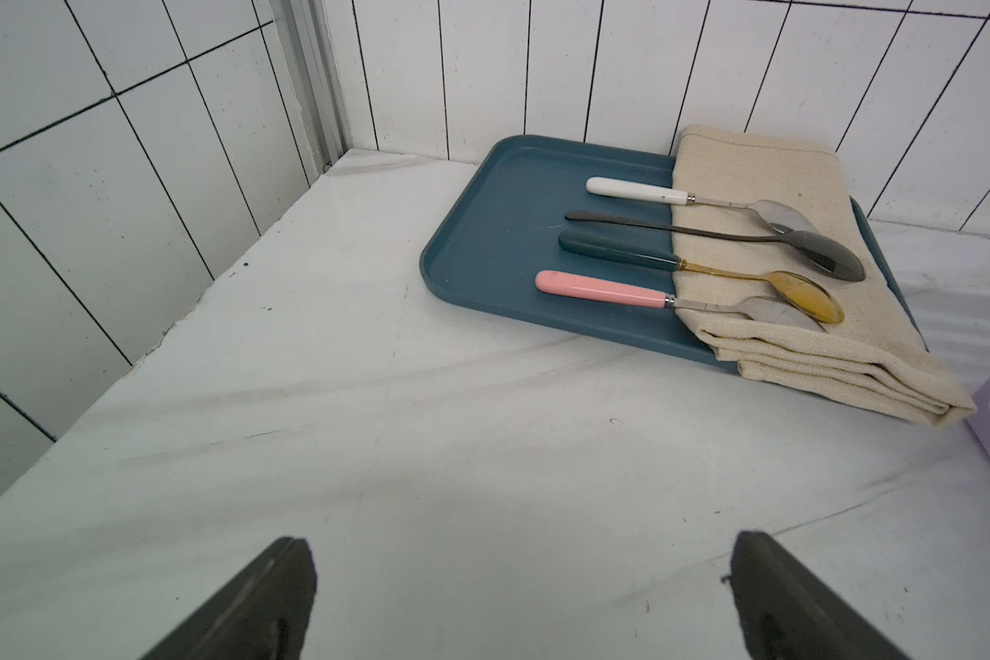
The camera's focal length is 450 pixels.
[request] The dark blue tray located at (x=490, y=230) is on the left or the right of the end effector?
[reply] Left
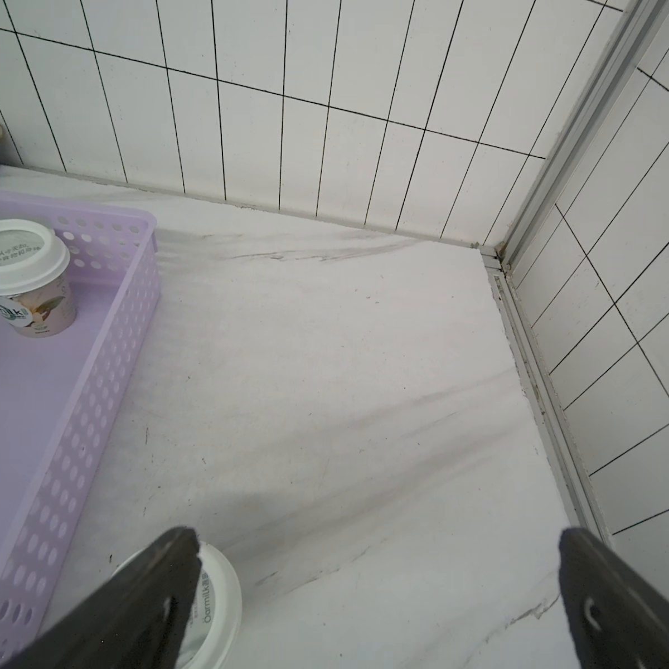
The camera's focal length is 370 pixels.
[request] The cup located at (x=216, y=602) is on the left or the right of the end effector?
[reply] Left
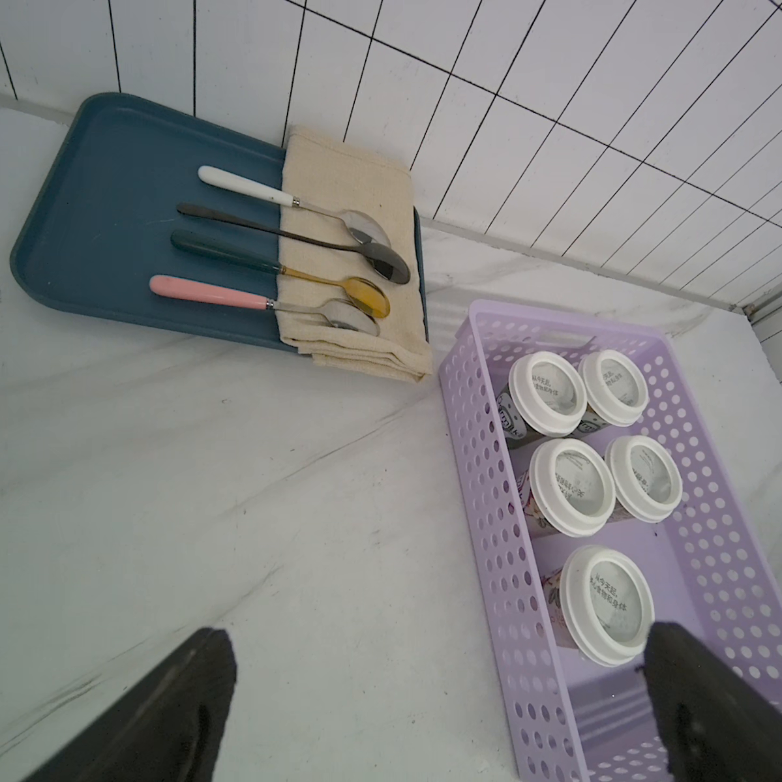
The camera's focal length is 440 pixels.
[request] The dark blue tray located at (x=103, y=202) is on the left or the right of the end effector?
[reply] Left
